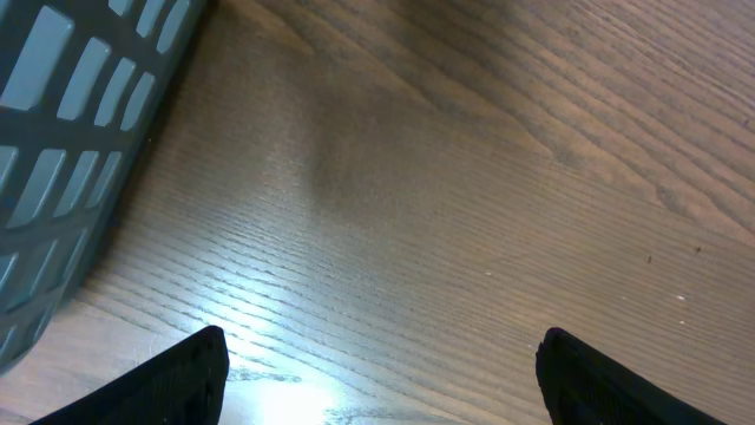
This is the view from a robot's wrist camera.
Figure out the distance from the fingertips to the gray basket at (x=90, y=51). Reply in plain English.
The fingertips are 0.120 metres from the gray basket.
